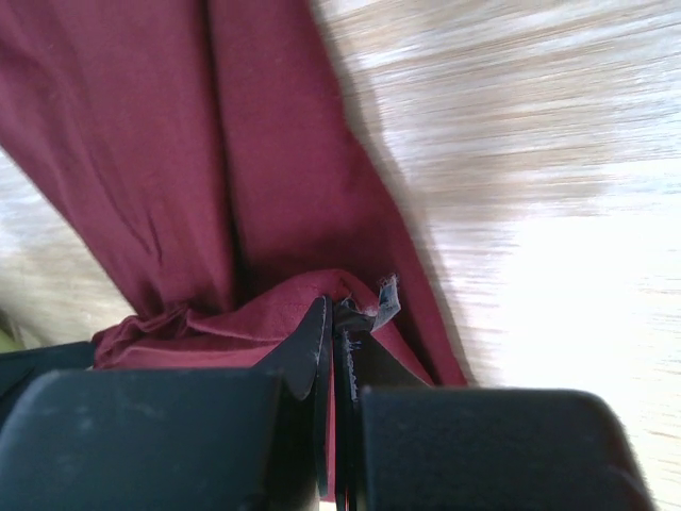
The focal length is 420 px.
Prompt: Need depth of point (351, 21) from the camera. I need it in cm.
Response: 12.8 cm

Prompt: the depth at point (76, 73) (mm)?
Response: 193 mm

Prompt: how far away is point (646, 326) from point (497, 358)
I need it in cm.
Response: 5.6 cm

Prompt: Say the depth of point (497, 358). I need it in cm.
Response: 17.7 cm

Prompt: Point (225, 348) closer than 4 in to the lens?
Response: no

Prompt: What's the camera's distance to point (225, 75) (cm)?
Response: 15.7 cm

